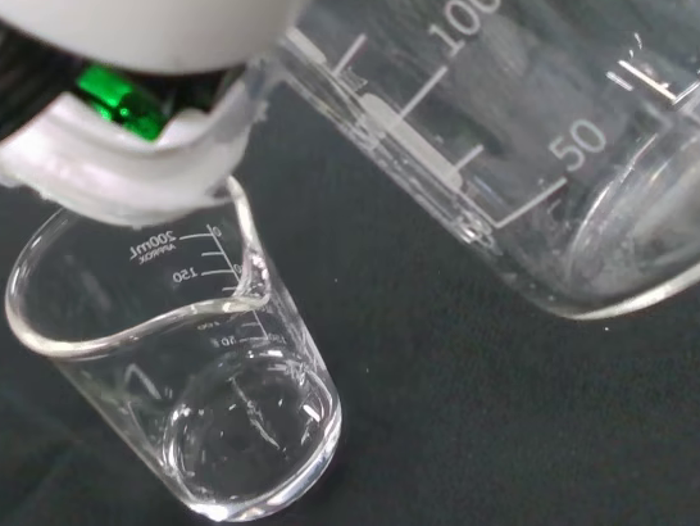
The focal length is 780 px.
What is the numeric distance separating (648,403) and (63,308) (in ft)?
0.586

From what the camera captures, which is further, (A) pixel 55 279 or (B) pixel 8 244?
(B) pixel 8 244

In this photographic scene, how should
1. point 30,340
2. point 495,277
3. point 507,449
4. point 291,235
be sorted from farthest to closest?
point 291,235 → point 495,277 → point 507,449 → point 30,340

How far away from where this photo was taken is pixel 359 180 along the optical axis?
14.26 inches

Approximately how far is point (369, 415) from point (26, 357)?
0.157 meters

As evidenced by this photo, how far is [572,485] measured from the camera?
23.5cm

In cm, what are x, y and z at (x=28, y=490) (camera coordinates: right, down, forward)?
(-11.5, 8.1, 28.3)

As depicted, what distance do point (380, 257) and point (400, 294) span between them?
0.024m

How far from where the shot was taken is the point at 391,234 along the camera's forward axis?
0.331 meters

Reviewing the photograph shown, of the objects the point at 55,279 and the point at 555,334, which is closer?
the point at 55,279

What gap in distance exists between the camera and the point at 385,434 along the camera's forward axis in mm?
263

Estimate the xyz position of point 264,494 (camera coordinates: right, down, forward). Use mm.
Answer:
(-27, 73, 249)

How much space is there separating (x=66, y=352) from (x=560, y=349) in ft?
0.532

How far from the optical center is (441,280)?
0.306 m

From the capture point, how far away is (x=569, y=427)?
248 millimetres

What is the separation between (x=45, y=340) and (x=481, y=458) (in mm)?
135

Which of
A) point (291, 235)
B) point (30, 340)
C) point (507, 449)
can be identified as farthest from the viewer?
point (291, 235)

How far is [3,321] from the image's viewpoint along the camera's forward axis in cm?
35.3

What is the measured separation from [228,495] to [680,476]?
0.135 m

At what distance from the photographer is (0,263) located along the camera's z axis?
0.384m

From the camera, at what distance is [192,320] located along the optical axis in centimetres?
19.9

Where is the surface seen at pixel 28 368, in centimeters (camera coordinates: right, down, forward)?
(-13.3, 4.4, 32.7)

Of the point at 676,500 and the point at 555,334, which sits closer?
the point at 676,500
